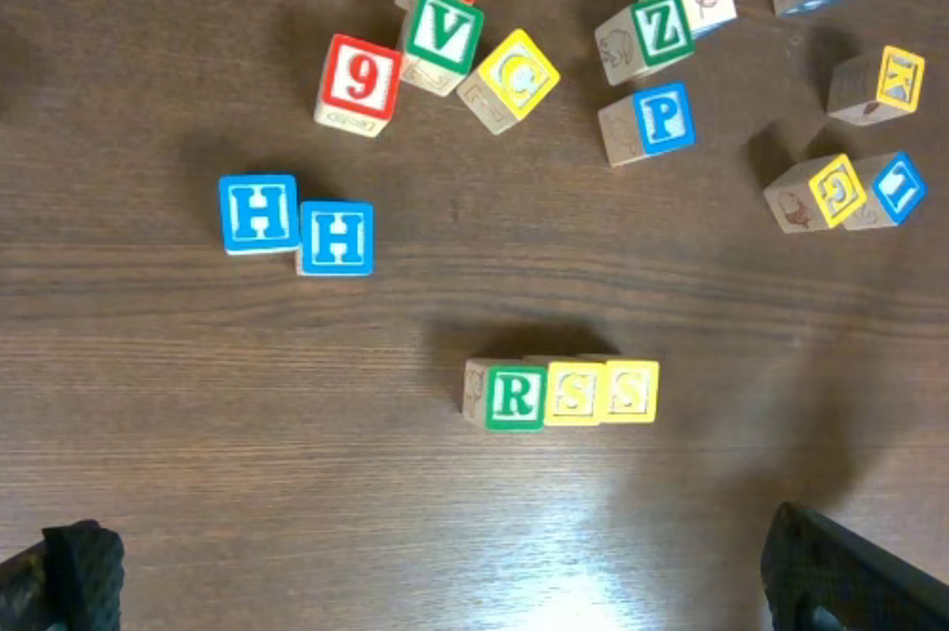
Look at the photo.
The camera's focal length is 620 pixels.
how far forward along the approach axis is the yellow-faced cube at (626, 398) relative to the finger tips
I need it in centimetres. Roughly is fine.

19 centimetres

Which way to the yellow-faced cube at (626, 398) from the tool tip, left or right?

right

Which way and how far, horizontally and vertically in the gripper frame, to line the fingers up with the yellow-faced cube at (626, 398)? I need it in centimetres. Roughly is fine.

10 centimetres to the right / 9 centimetres down

